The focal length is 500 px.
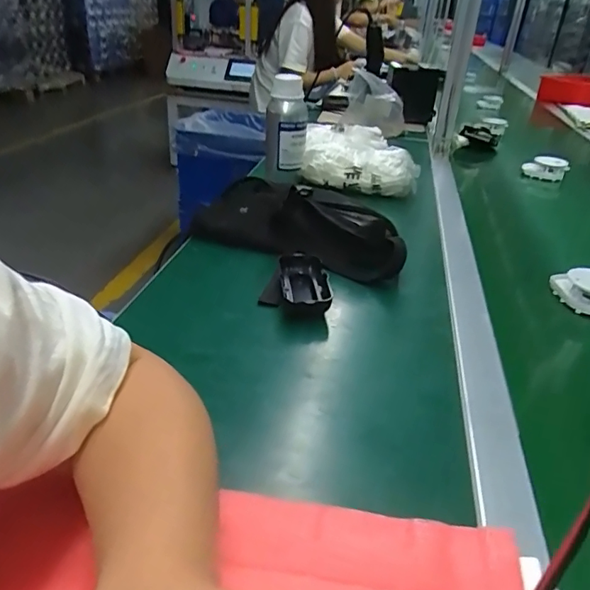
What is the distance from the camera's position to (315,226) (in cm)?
66.4

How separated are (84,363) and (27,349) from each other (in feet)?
0.107

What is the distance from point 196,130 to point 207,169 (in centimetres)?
28.0

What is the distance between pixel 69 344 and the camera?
0.276 metres

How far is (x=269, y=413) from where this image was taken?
1.377 feet

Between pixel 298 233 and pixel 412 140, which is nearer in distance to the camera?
pixel 298 233

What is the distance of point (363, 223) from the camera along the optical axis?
657 mm

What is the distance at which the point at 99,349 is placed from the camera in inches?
11.27

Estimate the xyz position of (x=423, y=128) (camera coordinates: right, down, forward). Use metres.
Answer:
(0.368, -0.475, 1.433)

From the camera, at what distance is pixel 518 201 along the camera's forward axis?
3.805 feet

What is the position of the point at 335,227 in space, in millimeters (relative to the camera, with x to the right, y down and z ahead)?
(53, -87, 649)

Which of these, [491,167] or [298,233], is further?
[491,167]

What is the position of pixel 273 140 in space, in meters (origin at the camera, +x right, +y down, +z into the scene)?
(-0.040, -0.285, 0.928)

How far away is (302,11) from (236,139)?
0.941 m

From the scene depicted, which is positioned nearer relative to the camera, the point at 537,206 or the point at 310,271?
the point at 310,271

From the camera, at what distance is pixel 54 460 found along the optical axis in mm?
274

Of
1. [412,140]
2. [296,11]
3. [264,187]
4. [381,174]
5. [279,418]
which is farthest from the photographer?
[296,11]

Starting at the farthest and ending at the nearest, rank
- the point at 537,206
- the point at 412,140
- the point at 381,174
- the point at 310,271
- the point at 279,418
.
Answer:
the point at 412,140
the point at 537,206
the point at 381,174
the point at 310,271
the point at 279,418

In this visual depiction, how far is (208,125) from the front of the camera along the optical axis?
6.709 feet

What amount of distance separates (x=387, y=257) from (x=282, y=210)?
0.503ft

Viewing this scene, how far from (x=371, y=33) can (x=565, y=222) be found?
78.7 cm

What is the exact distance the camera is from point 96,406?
272 millimetres

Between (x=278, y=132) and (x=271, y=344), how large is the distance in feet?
1.699
